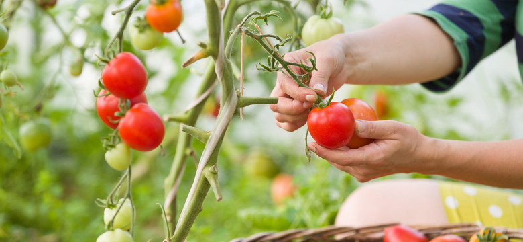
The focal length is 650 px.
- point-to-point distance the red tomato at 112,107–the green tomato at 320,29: 0.359 m
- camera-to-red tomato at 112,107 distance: 0.830 m
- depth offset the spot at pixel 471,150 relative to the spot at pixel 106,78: 0.276 m
